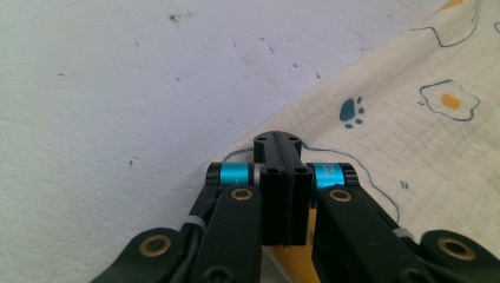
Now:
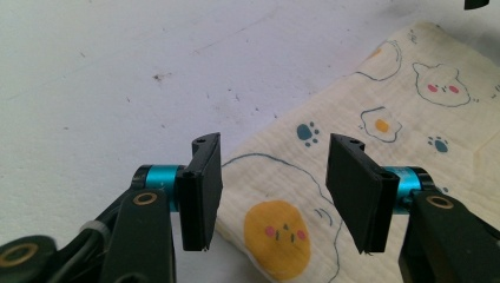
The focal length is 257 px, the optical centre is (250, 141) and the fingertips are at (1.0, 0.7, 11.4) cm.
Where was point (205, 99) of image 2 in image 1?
[232, 49]
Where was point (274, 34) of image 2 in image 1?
out of view
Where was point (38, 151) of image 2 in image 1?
[27, 100]
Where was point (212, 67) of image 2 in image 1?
[242, 9]
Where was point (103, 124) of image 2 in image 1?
[105, 72]
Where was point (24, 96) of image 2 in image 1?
[11, 31]
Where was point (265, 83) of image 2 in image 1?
[307, 33]
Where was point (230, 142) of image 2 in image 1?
[262, 105]
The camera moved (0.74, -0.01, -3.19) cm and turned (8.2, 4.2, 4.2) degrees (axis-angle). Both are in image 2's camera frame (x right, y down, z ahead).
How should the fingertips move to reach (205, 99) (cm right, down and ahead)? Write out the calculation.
Match in image 1: (232, 49)
Lens distortion: small
Corrected for the turn = (232, 49) rotated by (-8.2, -4.2, -4.2) degrees = (209, 90)
Disparity in y = 90 - 99 = -9 px, too small to triangulate
Depth by eye ≈ 17.8 cm
Right of the camera = (x - centre x) × depth / focal length = (205 - 250) × 17.8 / 257 = -3.1 cm
Down from the camera = (y - centre y) × depth / focal length = (99 - 141) × 17.8 / 257 = -2.9 cm
From the fingertips = (right, down, depth) - fingertips = (-3.1, -2.9, 17.8) - (1.0, 0.7, 11.4) = (-4.1, -3.6, 6.4) cm
Between the fingers? no
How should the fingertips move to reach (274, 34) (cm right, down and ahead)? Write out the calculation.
Match in image 1: out of view, so can't triangulate
Depth by eye ≈ 23.4 cm
Right of the camera = (x - centre x) × depth / focal length = (274 - 250) × 23.4 / 257 = 2.2 cm
Down from the camera = (y - centre y) × depth / focal length = (34 - 141) × 23.4 / 257 = -9.7 cm
From the fingertips = (right, down, depth) - fingertips = (2.2, -9.7, 23.4) - (1.0, 0.7, 11.4) = (1.2, -10.4, 12.0) cm
Between the fingers? no
